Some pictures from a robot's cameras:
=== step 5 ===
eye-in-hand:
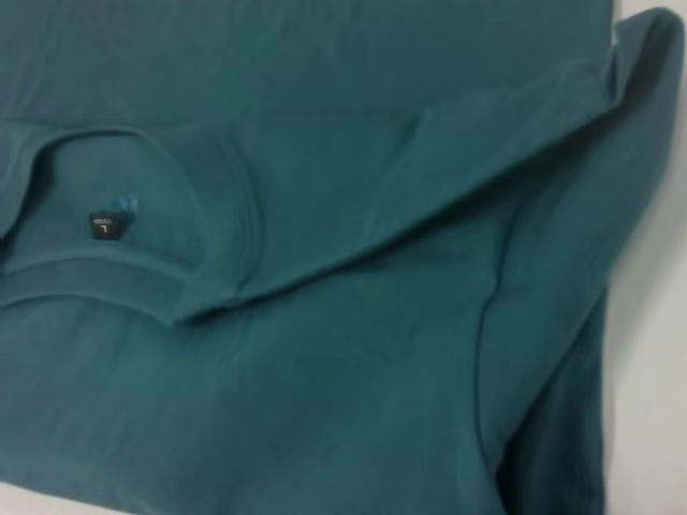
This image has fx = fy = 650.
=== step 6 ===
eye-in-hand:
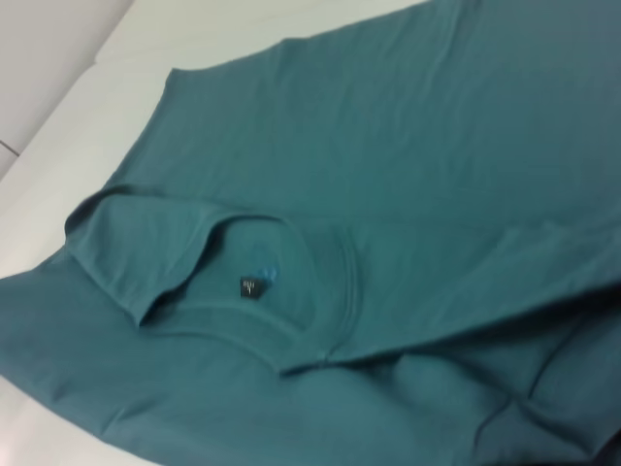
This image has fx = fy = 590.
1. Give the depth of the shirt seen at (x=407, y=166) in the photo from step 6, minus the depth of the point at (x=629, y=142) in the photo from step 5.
5.4 inches
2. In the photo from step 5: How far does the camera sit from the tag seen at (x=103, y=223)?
13.3 inches
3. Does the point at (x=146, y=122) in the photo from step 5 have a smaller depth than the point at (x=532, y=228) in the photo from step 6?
nope
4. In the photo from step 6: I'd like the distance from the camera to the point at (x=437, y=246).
12.9 inches
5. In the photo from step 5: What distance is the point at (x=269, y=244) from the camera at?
11.7 inches
